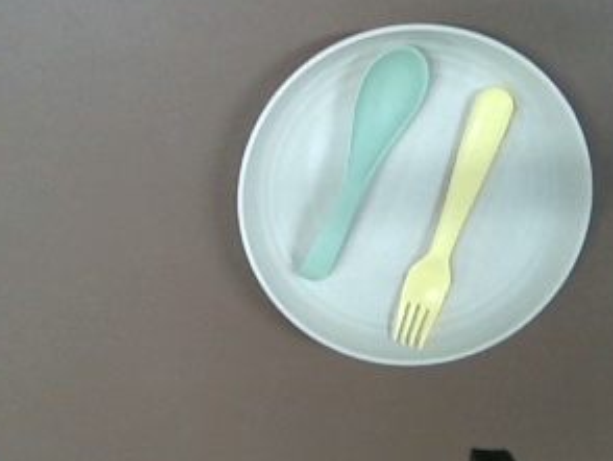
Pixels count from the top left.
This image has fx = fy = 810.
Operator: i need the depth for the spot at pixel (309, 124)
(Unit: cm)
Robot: The camera is 47 cm from the spot at pixel (309, 124).
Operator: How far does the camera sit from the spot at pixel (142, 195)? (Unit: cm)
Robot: Looks like 48 cm.
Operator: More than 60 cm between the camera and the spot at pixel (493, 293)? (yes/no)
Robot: No
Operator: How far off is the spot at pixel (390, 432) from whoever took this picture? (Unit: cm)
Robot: It's roughly 53 cm from the lens.
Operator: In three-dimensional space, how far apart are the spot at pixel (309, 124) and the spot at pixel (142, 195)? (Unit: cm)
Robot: Just about 11 cm.
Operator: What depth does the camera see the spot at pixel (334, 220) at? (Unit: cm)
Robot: It's about 47 cm away.
